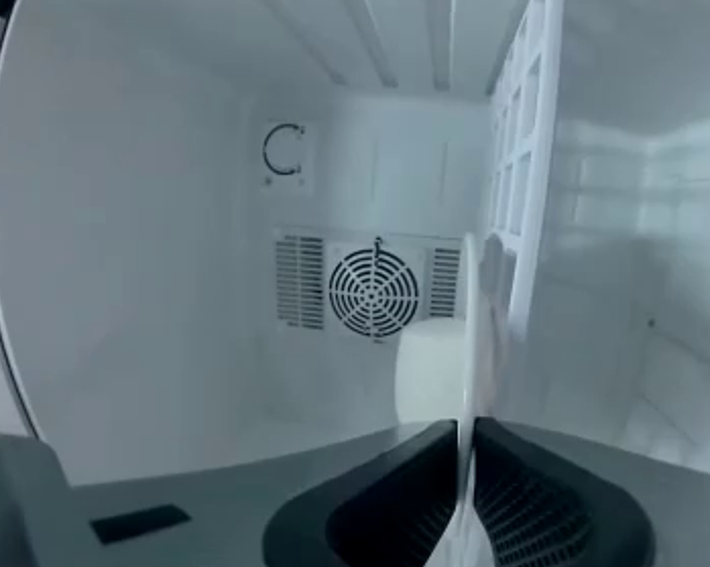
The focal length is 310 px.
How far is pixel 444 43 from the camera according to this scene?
0.459 ft

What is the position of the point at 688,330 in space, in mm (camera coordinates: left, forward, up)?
(-239, 138, -39)

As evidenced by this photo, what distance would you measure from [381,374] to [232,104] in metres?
0.271

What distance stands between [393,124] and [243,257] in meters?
0.180

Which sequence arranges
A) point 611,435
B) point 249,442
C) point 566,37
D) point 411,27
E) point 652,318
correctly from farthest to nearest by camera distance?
point 249,442 → point 611,435 → point 652,318 → point 411,27 → point 566,37

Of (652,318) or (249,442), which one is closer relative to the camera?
(652,318)

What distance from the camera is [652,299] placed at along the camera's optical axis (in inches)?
7.17

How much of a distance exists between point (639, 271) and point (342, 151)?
287mm

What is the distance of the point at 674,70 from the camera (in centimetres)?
8.2

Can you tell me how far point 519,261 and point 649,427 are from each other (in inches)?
9.46

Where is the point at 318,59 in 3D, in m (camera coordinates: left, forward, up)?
(0.033, 0.185, 0.146)

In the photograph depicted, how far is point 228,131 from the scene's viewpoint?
0.249 metres

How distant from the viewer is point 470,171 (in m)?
0.229

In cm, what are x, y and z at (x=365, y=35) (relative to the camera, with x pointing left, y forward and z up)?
(0.4, 14.7, 13.7)

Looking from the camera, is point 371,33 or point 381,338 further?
point 381,338

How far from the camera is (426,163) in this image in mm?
239

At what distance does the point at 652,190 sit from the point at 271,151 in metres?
0.343

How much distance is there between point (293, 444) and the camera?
32.1cm

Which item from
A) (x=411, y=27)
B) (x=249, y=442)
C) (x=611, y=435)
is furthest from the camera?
(x=249, y=442)

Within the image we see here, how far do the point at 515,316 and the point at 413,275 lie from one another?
165mm

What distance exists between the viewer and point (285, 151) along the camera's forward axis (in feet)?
0.893

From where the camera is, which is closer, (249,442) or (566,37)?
(566,37)

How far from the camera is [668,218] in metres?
0.161
